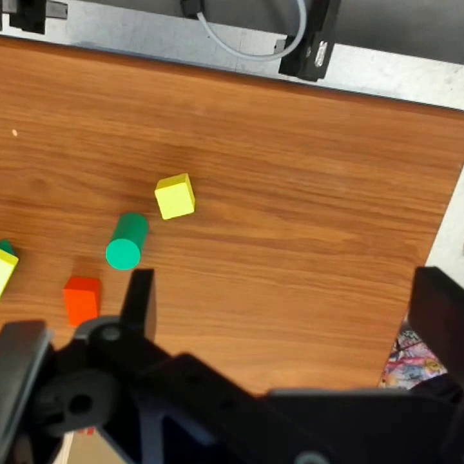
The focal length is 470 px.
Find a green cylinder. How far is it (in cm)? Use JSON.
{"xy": [129, 241], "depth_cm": 39.4}
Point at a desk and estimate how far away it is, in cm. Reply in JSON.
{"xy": [309, 161], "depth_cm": 42.7}
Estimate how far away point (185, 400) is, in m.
0.085
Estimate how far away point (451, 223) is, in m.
1.259
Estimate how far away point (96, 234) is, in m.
0.462
